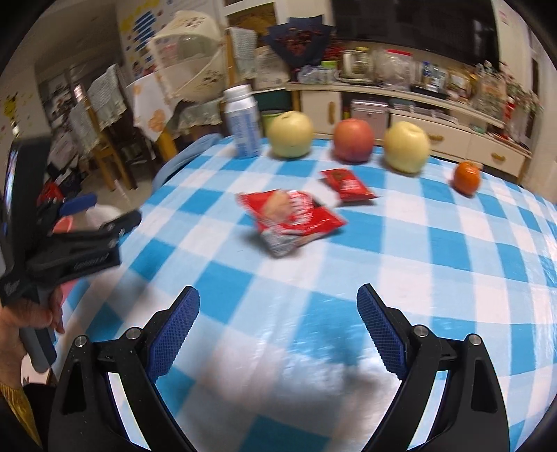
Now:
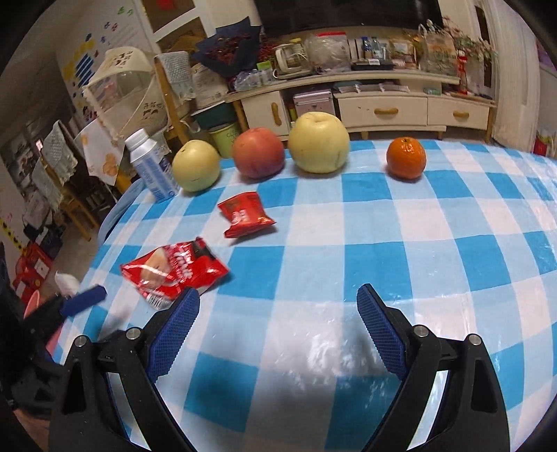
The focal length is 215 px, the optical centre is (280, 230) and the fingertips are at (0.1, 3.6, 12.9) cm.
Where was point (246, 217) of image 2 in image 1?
[356, 186]
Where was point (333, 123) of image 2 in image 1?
[422, 136]
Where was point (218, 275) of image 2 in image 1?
[336, 225]
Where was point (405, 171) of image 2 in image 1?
[465, 188]
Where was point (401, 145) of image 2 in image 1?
[466, 167]
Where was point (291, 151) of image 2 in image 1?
[386, 148]
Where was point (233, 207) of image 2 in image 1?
[340, 176]
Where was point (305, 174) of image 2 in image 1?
[391, 168]
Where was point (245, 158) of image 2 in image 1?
[348, 141]
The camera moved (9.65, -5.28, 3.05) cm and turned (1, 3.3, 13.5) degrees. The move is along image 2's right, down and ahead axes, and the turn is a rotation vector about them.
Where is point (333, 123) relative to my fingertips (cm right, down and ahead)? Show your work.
Same point in image 1: (422, 136)
Lens distortion: too large to triangulate
Depth by eye ≈ 22.5 cm
Right of the camera ≈ 6.3 cm
Down from the camera ≈ -12.5 cm
Offset = (right, down, depth) - fingertips = (6.3, -12.5, 22.5) - (0.1, 3.6, 12.9) = (6.2, -16.1, 9.6) cm
Between the fingers? no
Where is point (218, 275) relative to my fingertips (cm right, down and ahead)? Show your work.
Same point in image 1: (336, 225)
Lens distortion: small
Corrected for the turn = (336, 225) rotated by (-1, -3.3, -13.5) degrees = (321, 217)
Shift in x = 321 - 218 = 103 px
Pixels from centre = 321 - 280 = 41 px
Depth = (focal length * move right - pixels from centre * move ahead) / shift = (215 * 9.65 - 41 * 3.05) / 103 = (2074.75 - 125.05) / 103 = 1949.7 / 103 = 18.9 cm
Right of the camera ≈ -5.6 cm
Down from the camera ≈ 4.1 cm
Offset = (right, down, depth) - fingertips = (-5.6, 4.1, 18.9) - (0.1, 3.6, 12.9) = (-5.7, 0.5, 6.0) cm
Between the fingers? no
